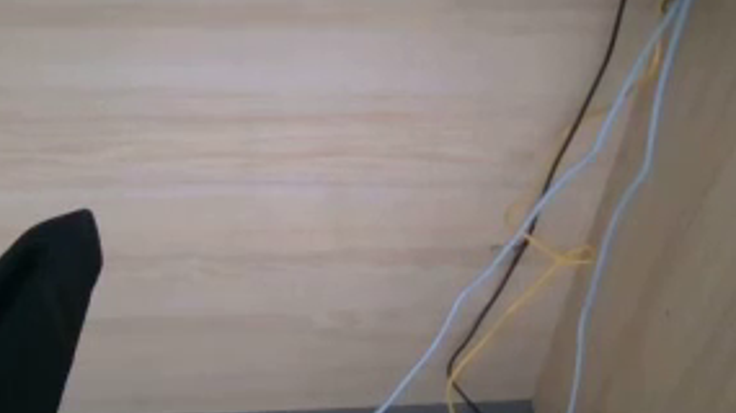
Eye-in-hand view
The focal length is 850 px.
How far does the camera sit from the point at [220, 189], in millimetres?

Around 929 millimetres

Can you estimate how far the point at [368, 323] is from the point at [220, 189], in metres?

Around 0.281 metres

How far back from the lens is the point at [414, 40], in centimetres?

Around 83.5 centimetres

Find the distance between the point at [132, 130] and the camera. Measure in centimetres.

Around 87.1 centimetres

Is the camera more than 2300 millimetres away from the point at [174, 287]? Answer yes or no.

No

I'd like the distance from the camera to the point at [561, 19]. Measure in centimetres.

Around 83.5 centimetres

